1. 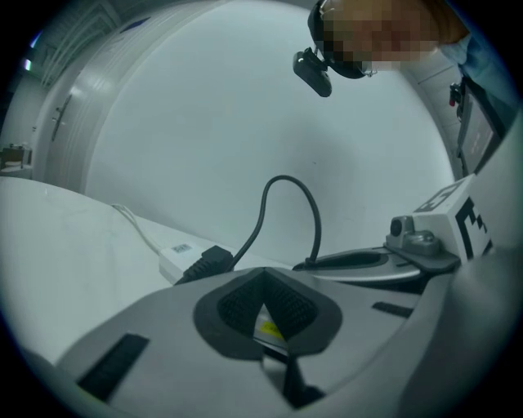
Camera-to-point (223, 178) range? ~29.2 cm
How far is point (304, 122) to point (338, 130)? ~8.7 cm
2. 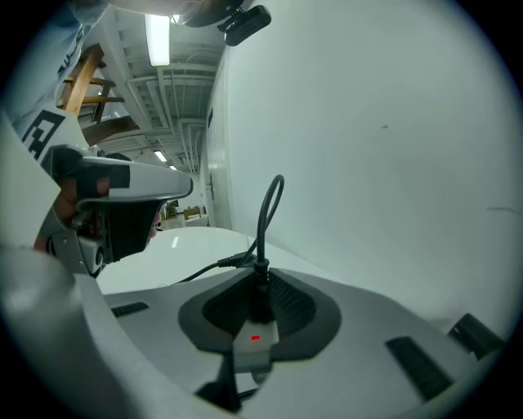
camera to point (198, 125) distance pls ~152.4 cm
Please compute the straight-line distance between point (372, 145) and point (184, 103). ~188.0 cm
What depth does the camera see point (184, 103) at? ~109.9 cm
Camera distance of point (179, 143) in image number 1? ~27.9 cm
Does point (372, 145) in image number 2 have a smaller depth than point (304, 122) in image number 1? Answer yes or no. yes
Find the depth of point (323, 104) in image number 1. ~22.7 cm
